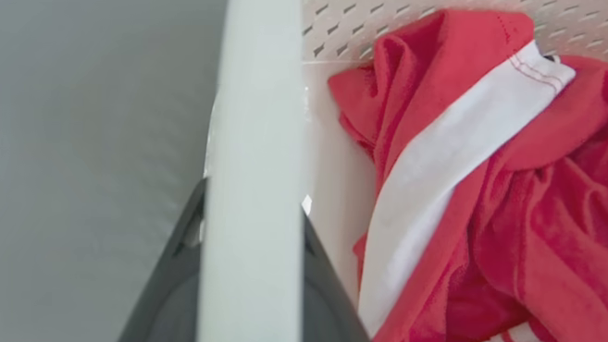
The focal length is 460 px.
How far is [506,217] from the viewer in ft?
0.611

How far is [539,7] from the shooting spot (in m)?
0.194

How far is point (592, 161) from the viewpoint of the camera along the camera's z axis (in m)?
0.199

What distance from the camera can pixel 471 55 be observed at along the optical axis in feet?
0.619

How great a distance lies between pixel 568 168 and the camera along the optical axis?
0.192m

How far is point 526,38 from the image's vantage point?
0.198m

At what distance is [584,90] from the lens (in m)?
0.198

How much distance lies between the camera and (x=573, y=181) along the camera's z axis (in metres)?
0.190

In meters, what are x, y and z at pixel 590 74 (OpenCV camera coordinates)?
(0.116, -0.040, 0.201)

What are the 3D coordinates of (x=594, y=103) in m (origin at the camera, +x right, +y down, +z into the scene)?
(0.117, -0.028, 0.201)

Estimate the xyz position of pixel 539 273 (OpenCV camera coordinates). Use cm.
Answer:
(8.4, 3.7, 17.8)

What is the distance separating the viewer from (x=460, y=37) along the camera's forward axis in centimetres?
18.7
